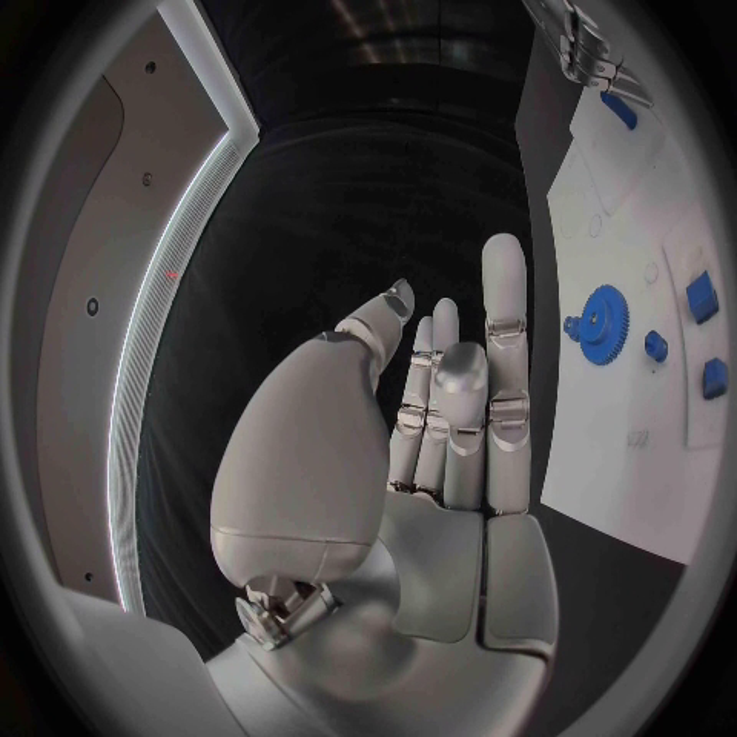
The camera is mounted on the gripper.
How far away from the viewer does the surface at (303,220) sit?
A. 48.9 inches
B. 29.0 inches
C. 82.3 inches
B
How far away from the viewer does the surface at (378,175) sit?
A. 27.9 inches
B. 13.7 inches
A
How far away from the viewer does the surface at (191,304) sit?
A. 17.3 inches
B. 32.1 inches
B
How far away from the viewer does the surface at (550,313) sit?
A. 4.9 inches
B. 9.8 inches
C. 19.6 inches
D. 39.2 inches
B
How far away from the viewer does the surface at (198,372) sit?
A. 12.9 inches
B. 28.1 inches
B
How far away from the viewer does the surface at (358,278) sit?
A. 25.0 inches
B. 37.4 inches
A
